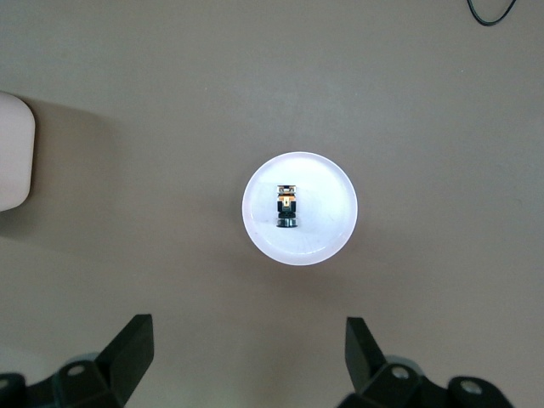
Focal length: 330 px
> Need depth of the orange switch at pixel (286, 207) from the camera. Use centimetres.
51 cm
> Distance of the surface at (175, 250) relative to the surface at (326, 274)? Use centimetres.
27 cm
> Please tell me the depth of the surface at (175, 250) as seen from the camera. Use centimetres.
58 cm
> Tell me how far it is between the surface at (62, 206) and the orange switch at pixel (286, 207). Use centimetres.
41 cm
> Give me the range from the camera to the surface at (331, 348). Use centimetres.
58 cm
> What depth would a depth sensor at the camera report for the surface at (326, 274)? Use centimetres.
56 cm
